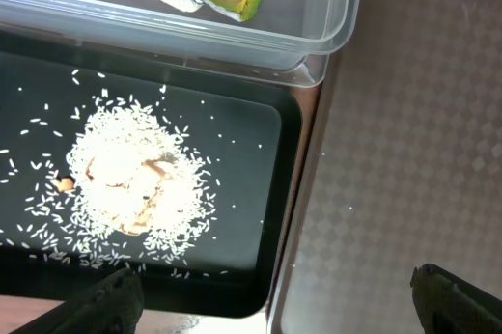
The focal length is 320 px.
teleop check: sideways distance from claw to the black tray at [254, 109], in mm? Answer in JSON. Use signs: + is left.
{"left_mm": 17}

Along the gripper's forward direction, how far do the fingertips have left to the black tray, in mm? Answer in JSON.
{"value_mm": 200}

